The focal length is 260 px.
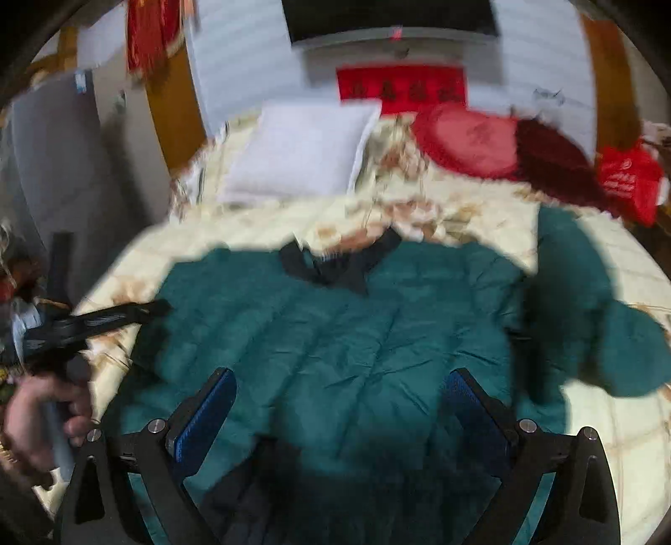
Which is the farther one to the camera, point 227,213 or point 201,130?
point 201,130

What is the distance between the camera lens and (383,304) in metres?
0.251

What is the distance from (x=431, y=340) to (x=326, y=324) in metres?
0.096

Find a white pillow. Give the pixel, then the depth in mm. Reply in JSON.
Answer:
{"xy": [294, 151], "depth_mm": 602}

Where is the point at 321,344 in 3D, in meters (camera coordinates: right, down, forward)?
(-0.014, 0.040, 0.219)

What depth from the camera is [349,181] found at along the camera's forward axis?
622mm

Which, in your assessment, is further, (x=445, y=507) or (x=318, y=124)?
(x=318, y=124)

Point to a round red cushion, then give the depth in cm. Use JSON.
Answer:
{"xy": [470, 138], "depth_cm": 66.7}

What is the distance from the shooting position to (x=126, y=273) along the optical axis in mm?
473

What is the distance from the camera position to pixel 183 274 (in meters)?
0.315

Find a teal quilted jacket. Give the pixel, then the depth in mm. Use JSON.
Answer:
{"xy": [336, 327], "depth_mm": 232}

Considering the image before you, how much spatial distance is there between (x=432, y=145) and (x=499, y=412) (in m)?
0.908

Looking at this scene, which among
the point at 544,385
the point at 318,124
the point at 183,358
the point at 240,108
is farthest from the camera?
the point at 240,108

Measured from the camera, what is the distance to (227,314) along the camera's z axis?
0.265 metres

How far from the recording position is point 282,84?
2.463 ft

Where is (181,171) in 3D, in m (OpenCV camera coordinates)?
(-0.813, -0.658, 1.047)

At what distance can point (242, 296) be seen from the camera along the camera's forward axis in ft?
0.950

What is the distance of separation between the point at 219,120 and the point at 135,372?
1.149 meters

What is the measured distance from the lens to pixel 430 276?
0.886 ft

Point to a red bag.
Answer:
(629,185)

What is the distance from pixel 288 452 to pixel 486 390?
153 millimetres
